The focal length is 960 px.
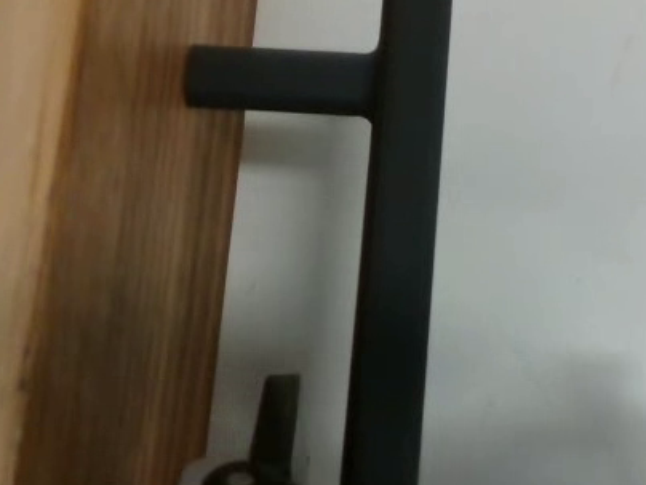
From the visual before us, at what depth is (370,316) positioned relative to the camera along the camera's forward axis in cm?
18.5

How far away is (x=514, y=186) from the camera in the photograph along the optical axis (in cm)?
24.1

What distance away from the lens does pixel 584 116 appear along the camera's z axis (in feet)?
0.799

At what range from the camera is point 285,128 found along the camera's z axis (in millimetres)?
255

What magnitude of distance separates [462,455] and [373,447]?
0.052 meters

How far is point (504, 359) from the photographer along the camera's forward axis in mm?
230

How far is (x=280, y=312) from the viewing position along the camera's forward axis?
9.54 inches

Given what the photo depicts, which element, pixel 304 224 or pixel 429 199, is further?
pixel 304 224

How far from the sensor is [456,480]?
8.84 inches

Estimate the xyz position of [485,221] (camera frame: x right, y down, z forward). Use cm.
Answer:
(4.0, -0.5, 24.0)

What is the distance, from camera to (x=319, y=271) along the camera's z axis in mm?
244

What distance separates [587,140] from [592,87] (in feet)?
0.047

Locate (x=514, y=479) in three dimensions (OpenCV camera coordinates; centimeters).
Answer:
(4.5, 5.5, 22.3)

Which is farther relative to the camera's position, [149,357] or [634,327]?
[634,327]

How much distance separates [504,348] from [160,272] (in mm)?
86

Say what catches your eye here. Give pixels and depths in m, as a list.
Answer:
- black drawer handle [397,231]: 0.188 m

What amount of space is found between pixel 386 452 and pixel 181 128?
8.0 centimetres
